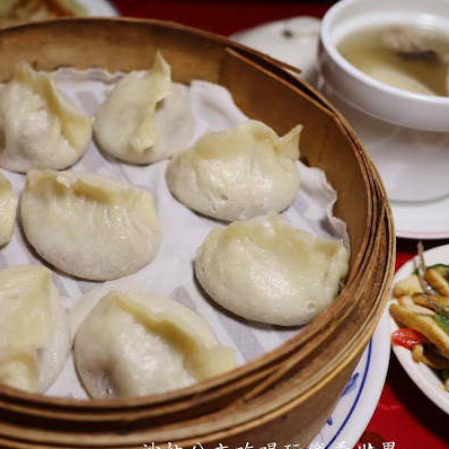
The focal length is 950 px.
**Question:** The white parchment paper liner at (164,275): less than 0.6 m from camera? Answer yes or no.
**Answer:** Yes

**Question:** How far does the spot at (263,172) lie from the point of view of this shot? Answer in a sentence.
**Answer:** The range from the camera to the spot at (263,172) is 0.476 m.

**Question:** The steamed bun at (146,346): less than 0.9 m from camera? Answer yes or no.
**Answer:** Yes

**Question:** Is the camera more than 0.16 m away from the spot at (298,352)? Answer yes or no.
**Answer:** Yes

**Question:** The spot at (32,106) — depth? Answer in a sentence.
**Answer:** The depth at the spot at (32,106) is 0.495 m.

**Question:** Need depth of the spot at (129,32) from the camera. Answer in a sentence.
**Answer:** The image puts the spot at (129,32) at a depth of 0.523 m.

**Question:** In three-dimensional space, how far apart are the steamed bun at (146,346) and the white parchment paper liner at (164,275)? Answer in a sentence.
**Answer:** Measured in 3D, the distance from the steamed bun at (146,346) to the white parchment paper liner at (164,275) is 0.056 m.

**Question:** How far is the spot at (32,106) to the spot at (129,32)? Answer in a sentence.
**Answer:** Measured in 3D, the distance from the spot at (32,106) to the spot at (129,32) is 0.074 m.

